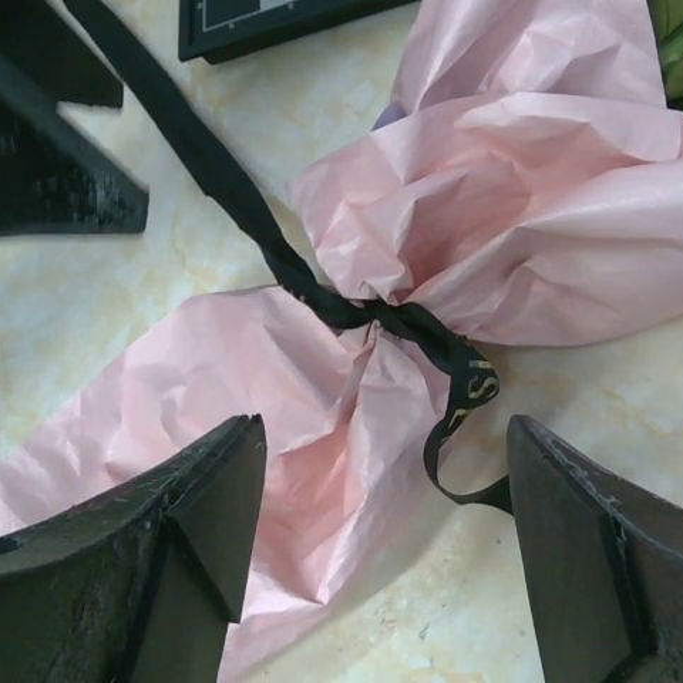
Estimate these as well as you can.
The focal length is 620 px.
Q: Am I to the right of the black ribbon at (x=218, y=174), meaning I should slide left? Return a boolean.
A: true
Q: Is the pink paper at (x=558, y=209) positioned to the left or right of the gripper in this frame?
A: To grasp the pink paper at (x=558, y=209), the jaws have to slide right.
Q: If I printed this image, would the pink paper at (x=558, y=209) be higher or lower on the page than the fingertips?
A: In the image, the pink paper at (x=558, y=209) appears higher than the fingertips.
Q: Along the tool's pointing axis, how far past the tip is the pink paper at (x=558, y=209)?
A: In the gripper's forward direction, the gap from the tips to the pink paper at (x=558, y=209) measures 7.0 centimeters.
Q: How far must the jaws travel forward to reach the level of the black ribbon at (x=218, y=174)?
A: Ignoring sideways offset, the black ribbon at (x=218, y=174) is ahead of the fingertips along the gripper's axis by 20.9 centimeters.
